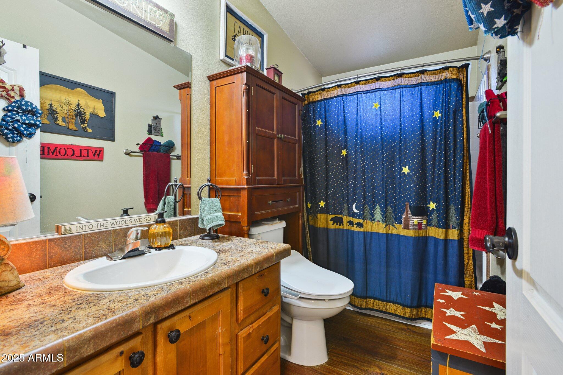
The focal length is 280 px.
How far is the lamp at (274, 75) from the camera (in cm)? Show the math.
Edges: (276, 64), (276, 81)
Physical size: about 11.5 cm
Size in the image = 81 - 64 = 17 px
Depth = focal length * physical size / size in the image = 280 * 11.5 / 17 = 189.4 cm
